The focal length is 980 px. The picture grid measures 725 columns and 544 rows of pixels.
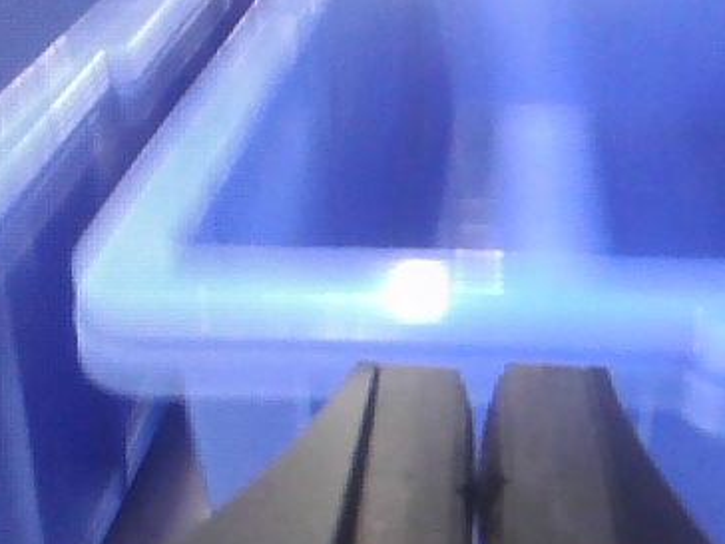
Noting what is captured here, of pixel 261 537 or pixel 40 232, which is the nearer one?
pixel 261 537

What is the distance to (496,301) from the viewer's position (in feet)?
0.612

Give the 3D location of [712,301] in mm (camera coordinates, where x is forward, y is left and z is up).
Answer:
(184, -66, -6)

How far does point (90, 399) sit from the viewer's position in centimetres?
31.7

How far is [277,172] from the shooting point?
28.9 centimetres

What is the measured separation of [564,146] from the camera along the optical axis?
23.89 inches

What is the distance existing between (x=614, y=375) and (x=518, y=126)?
0.463 m

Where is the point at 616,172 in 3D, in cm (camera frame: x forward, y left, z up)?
(57.7, -15.2, 5.9)

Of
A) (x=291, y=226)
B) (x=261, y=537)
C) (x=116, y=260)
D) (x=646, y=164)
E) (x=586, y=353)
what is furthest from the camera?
(x=646, y=164)

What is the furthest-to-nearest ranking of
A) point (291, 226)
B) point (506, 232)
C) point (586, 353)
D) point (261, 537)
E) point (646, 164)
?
point (646, 164) > point (506, 232) > point (291, 226) > point (586, 353) > point (261, 537)

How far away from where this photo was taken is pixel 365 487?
96mm

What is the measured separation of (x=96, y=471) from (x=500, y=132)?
0.379 metres

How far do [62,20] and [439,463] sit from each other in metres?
0.477

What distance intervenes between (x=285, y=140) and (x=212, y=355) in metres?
0.117

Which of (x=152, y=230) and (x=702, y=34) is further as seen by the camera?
(x=702, y=34)

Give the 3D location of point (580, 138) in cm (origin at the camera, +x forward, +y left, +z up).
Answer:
(61.3, -13.9, 8.5)

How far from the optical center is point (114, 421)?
1.174 ft

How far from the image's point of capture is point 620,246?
51.1cm

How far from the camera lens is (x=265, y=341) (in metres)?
0.190

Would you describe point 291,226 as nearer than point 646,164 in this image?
Yes

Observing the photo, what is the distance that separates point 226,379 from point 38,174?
91mm

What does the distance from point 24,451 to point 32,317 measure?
0.120 ft

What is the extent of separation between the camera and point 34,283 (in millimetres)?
260
